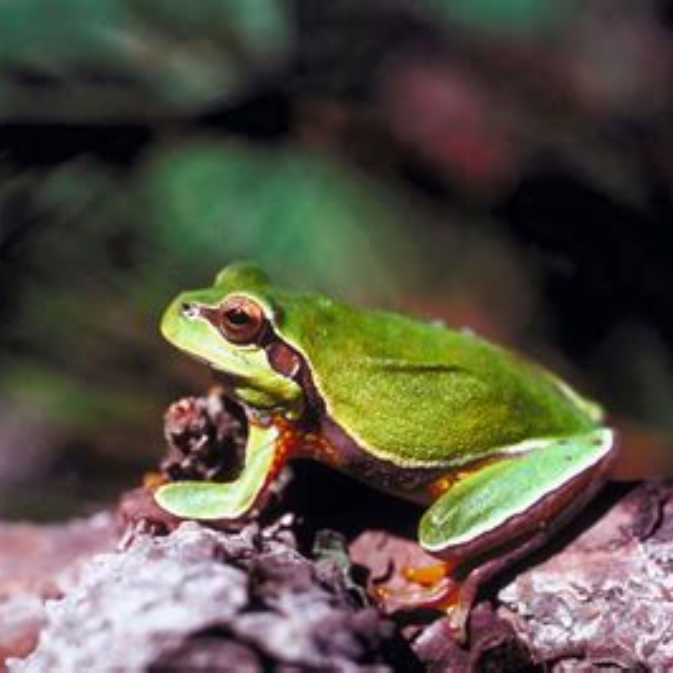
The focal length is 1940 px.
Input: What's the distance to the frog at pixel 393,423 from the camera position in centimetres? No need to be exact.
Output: About 16 centimeters from the camera.
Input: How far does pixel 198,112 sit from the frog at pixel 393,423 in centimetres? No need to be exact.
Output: Approximately 3 centimeters.
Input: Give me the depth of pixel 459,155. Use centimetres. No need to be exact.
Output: It's about 17 centimeters away.
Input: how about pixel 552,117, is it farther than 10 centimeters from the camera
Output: Yes.
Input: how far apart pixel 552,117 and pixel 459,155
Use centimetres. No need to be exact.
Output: approx 1 centimeter
